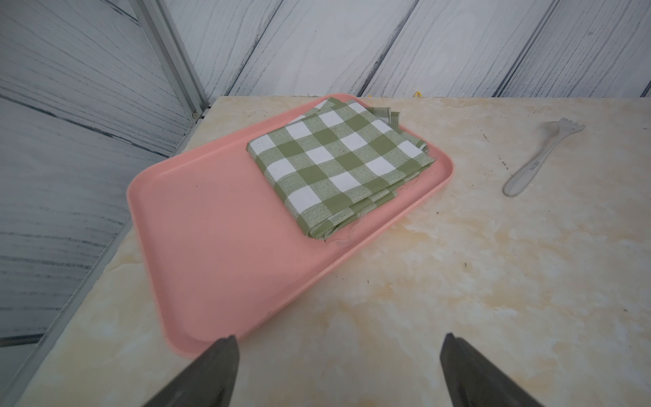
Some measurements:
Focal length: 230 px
- depth to the spot at [540, 245]: 8.3 inches
- foreground pick, the spot at [249, 22] vs the spot at [70, 22]: the spot at [70, 22]
- farther from lens, the spot at [239, 245] or the spot at [273, 66]: the spot at [273, 66]
- depth of the spot at [466, 243]: 8.4 inches
- the spot at [294, 128] camera range: 11.3 inches
